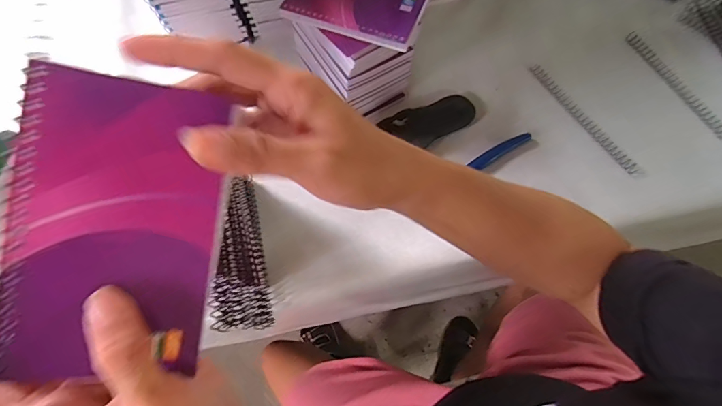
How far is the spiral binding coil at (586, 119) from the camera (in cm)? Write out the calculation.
Edge pixels: (531, 66), (638, 175)
Physical span ≈ 17.6 cm
Span in pixels = √((638 - 531)² + (175 - 66)²) = 153 px
Focal length ≈ 420 px
Depth = focal length × physical span / span in pixels = 420 × 17.6 / 153 = 48.3 cm
